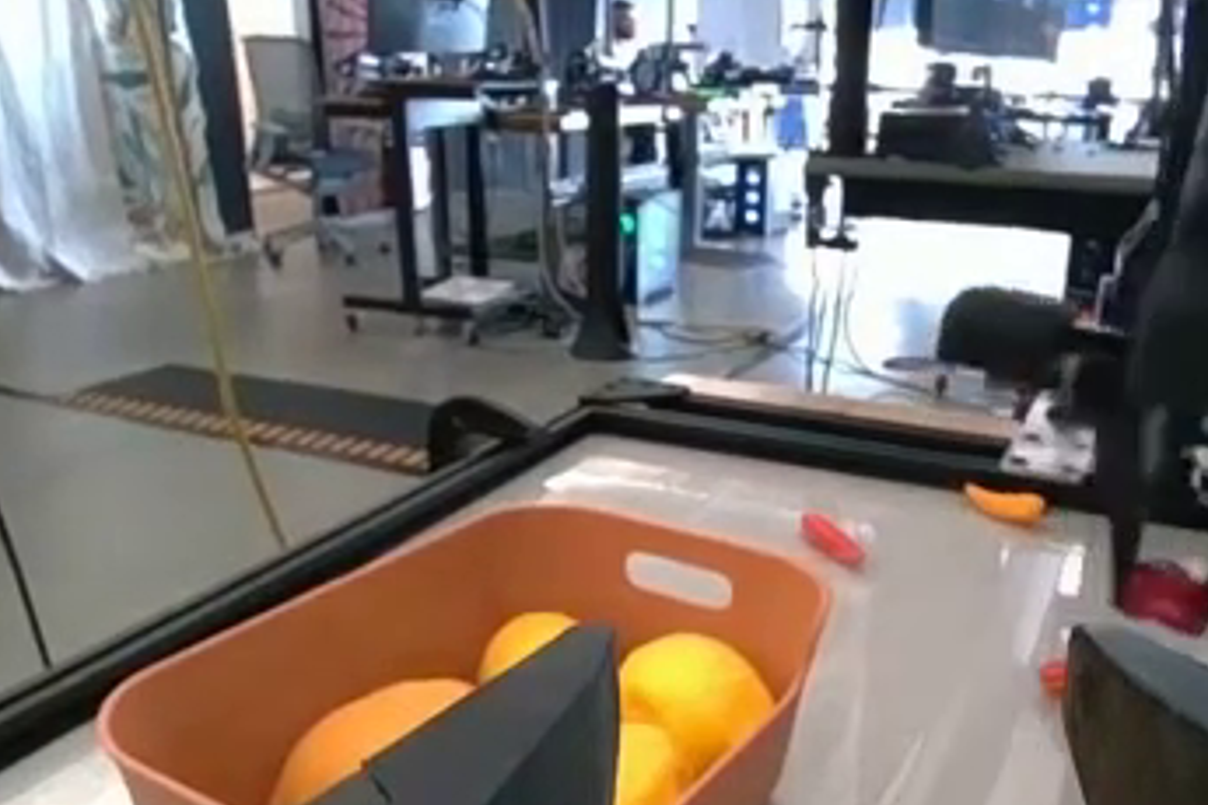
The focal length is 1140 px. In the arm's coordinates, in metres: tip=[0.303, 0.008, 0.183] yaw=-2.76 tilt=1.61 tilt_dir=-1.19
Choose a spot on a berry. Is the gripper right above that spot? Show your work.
Berry: pixel (1174, 589)
Where the gripper would land: below the picture
Gap right in the picture ≈ 0.147 m
Gap up in the picture ≈ 0.273 m
Picture right, in the arm's axes = (cos(yaw), sin(yaw)) = (cos(-2.76), sin(-2.76)) = (-0.928, -0.372)
Picture up, in the arm's axes = (-sin(yaw), cos(yaw)) = (0.372, -0.928)
Move = gap right * picture right + gap up * picture up = 0.147 * (-0.928, -0.372) + 0.273 * (0.372, -0.928) = (-0.035, -0.308) m
Target = tip + move = (0.303, 0.008) + (-0.035, -0.308) = (0.268, -0.300) m
Distance to move = sqrt((-0.035)^2 + (-0.308)^2) = 0.310 m
Lined up (within 0.02 m)? 0.310 >= 0.02, so no
